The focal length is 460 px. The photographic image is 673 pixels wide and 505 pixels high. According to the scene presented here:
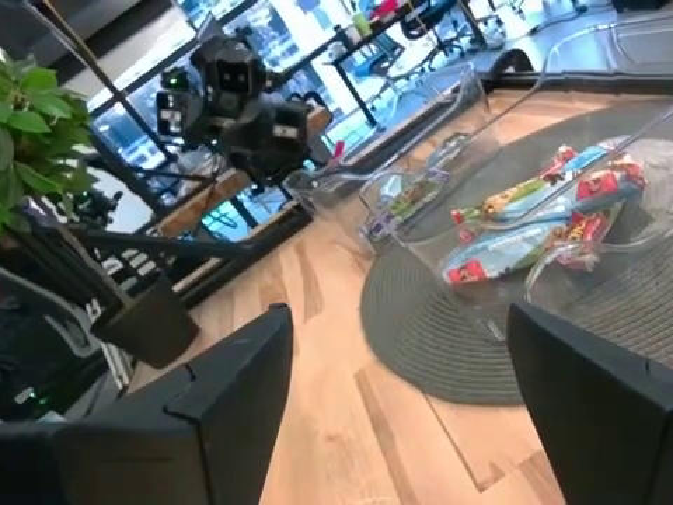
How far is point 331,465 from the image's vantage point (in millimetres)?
323

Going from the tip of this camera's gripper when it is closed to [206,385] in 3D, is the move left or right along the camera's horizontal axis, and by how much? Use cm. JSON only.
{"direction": "left", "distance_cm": 3.8}

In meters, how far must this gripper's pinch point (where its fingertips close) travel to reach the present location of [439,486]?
0.195

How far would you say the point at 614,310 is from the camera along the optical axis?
0.275m

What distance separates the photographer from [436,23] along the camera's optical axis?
4411 mm

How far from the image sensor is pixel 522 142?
53.5cm

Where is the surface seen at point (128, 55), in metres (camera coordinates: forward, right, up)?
(4.815, -2.124, 2.022)

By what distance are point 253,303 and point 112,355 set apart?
244mm

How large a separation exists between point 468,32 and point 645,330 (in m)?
4.899

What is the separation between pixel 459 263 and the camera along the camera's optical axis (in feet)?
1.210

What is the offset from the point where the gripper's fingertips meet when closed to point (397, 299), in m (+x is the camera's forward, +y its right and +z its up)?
(0.325, 0.040, -0.026)

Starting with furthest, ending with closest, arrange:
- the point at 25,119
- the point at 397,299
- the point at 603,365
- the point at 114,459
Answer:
the point at 25,119, the point at 397,299, the point at 603,365, the point at 114,459

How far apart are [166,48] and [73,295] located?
188.94 inches

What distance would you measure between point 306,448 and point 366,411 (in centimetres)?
5.6

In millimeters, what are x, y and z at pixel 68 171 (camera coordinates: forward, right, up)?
(559, -315, 95)

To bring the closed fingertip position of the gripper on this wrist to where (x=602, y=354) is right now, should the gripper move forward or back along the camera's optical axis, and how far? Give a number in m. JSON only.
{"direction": "back", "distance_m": 0.035}

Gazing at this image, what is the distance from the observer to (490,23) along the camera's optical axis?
4.422 metres

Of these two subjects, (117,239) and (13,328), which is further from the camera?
(13,328)

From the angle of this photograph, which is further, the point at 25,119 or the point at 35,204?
the point at 35,204

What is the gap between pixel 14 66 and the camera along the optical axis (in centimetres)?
51.8

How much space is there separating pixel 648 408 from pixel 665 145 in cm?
30.8

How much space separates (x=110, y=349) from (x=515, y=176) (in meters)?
0.622

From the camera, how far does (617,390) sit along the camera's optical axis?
0.211ft

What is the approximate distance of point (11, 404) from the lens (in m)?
0.792

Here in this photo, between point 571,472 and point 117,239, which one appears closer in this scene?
point 571,472

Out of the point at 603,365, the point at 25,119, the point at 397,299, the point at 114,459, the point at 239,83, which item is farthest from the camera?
the point at 239,83

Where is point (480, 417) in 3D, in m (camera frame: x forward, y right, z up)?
(0.278, 0.090, -0.103)
